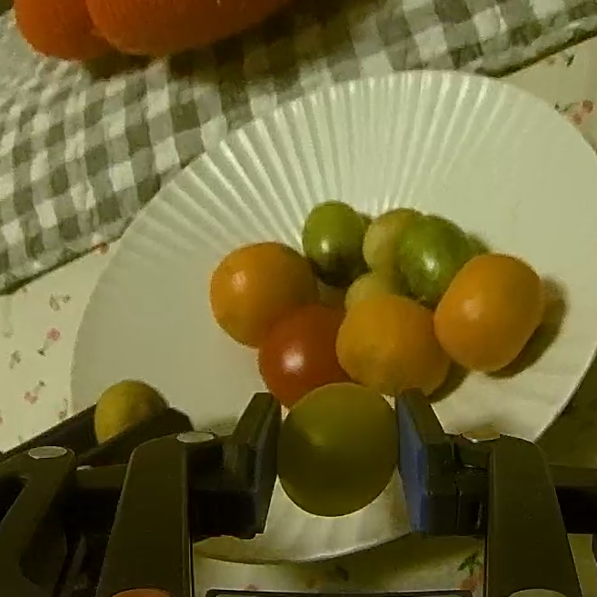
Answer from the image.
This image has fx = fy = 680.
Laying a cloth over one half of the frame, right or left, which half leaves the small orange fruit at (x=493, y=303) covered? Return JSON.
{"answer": "right"}
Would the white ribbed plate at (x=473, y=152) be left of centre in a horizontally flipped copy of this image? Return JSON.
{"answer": "yes"}
